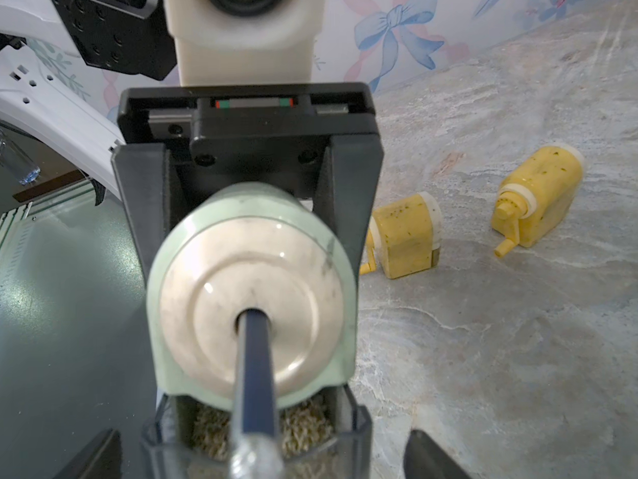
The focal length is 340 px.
In this picture, how far from the camera is point <91, 28>?
Answer: 199 mm
Please verify whether the lens is less than 790 mm from point <112, 249>.
Answer: yes
Of point <477, 206> and point <427, 444>, which sits deeper in the scene?
Answer: point <477, 206>
How far is point <477, 206> away from point <91, 28>?
Answer: 434 mm
what depth is point <378, 170> at
Answer: 128 mm
Which sits in front relative to the camera, point <583, 454> or point <318, 292>?
Answer: point <318, 292>
